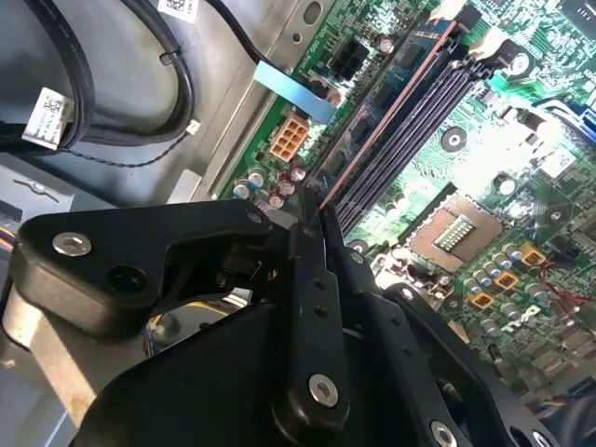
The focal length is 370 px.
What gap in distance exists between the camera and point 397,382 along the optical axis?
7.2 centimetres

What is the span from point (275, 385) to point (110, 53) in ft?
0.56

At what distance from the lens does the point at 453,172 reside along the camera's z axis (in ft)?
0.59

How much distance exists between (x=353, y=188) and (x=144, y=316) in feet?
0.43

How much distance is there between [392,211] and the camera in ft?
0.63

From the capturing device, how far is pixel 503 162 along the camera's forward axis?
17.8 cm

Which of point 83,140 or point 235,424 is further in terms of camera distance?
point 83,140

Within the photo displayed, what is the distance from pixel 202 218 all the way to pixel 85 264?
0.04 m

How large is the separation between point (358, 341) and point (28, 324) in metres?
0.07

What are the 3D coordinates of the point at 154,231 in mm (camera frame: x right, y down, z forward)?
(-32, 2, 83)

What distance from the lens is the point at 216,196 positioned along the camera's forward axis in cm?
19.2

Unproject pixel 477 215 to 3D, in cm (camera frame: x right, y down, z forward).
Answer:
(9.4, -0.4, 19.2)

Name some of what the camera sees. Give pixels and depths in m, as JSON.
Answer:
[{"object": "ram", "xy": [386, 116], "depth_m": 0.158}]

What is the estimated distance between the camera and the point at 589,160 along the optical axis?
0.580 ft

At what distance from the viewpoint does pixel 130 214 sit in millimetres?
84

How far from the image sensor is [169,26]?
162 mm

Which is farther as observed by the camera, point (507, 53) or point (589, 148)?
point (589, 148)

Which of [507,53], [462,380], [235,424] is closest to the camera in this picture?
[235,424]
